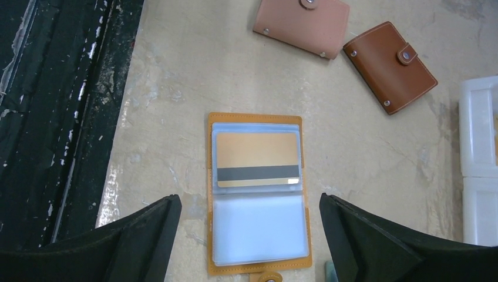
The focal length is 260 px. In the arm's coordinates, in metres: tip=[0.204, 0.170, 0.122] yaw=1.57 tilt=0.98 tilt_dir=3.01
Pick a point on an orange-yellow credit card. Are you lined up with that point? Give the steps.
Orange-yellow credit card: pixel (258, 160)
Where the gripper would land if lowered straight down: (228, 206)
Offset right in the image ≈ 0.030 m
Offset up in the image ≈ 0.046 m
Image right, in the arm's axes = (cos(yaw), sin(yaw)) = (cos(1.57), sin(1.57)) = (0.001, 1.000)
Image up, in the arm's axes = (-sin(yaw), cos(yaw)) = (-1.000, 0.001)
Move = offset right × image right + offset up × image up = 0.030 × (0.001, 1.000) + 0.046 × (-1.000, 0.001) = (-0.046, 0.030) m
Target = tip + move = (0.204, 0.170) + (-0.046, 0.030) = (0.158, 0.200) m
Distance to move = √((-0.046)² + 0.030²) = 0.055 m
Lined up (within 0.02 m)? 0.055 ≥ 0.02, so no
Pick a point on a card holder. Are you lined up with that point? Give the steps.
Card holder: pixel (258, 214)
Where the gripper would land if lowered straight down: (228, 206)
Offset right in the image ≈ 0.030 m
Offset up in the image ≈ -0.008 m
Image right, in the arm's axes = (cos(yaw), sin(yaw)) = (cos(1.57), sin(1.57)) = (0.001, 1.000)
Image up, in the arm's axes = (-sin(yaw), cos(yaw)) = (-1.000, 0.001)
Move = offset right × image right + offset up × image up = 0.030 × (0.001, 1.000) + (-0.008) × (-1.000, 0.001) = (0.008, 0.030) m
Target = tip + move = (0.204, 0.170) + (0.008, 0.030) = (0.212, 0.200) m
Distance to move = √(0.008² + 0.030²) = 0.031 m
Lined up (within 0.02 m)? 0.031 ≥ 0.02, so no
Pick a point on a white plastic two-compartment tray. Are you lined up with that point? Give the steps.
White plastic two-compartment tray: pixel (480, 89)
Where the gripper would land if lowered straight down: (228, 206)
Offset right in the image ≈ 0.295 m
Offset up in the image ≈ 0.133 m
Image right, in the arm's axes = (cos(yaw), sin(yaw)) = (cos(1.57), sin(1.57)) = (0.001, 1.000)
Image up, in the arm's axes = (-sin(yaw), cos(yaw)) = (-1.000, 0.001)
Move = offset right × image right + offset up × image up = 0.295 × (0.001, 1.000) + 0.133 × (-1.000, 0.001) = (-0.133, 0.295) m
Target = tip + move = (0.204, 0.170) + (-0.133, 0.295) = (0.071, 0.465) m
Distance to move = √((-0.133)² + 0.295²) = 0.324 m
Lined up (within 0.02 m)? 0.324 ≥ 0.02, so no
